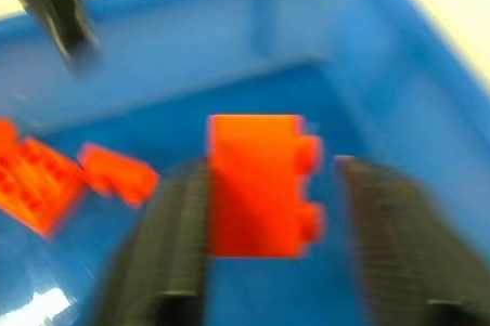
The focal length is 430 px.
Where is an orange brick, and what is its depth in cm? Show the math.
Pixel: (260, 186)
Edges: (267, 114), (267, 257)
Size in pixels = 257 - 114 = 143 px
Actual size ≈ 3.2 cm
Depth = focal length × actual size / size in pixels = 430 × 3.2 / 143 = 9.6 cm
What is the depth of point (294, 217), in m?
0.096
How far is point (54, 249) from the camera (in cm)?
17.8
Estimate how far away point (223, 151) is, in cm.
9.7
